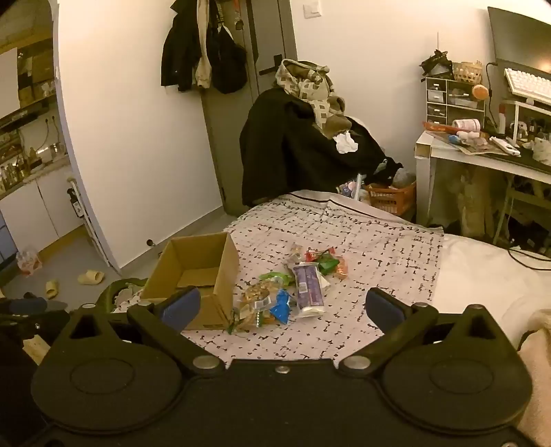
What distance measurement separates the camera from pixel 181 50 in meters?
1.099

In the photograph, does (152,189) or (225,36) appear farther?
(152,189)

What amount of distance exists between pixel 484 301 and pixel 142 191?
1.657m

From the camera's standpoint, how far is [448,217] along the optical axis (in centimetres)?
90.4

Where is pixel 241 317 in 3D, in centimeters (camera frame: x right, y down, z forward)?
(-7.4, 16.4, 44.2)

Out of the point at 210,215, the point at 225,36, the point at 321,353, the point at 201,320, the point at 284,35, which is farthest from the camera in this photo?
the point at 210,215

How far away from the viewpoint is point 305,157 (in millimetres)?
770

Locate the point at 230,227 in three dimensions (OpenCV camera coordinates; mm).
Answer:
(-156, 2, 759)

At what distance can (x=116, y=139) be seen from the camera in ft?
3.867

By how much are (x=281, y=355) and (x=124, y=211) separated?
1365mm

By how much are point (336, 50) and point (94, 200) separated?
4.803ft

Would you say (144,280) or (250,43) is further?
(144,280)

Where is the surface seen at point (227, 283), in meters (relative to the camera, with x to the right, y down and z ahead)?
(-0.107, 0.110, 0.486)

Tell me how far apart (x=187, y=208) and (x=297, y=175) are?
1.138m

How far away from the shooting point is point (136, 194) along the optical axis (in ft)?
4.484

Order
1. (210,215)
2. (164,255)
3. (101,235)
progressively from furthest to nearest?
1. (210,215)
2. (101,235)
3. (164,255)

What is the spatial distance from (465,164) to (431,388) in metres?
0.996

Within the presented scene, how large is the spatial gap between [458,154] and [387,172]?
337mm

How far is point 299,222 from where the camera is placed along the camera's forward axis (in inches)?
28.74

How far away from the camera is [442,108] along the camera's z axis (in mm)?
693

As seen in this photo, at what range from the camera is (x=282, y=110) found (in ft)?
2.326

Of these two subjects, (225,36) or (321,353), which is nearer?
(321,353)

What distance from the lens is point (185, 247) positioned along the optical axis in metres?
0.586
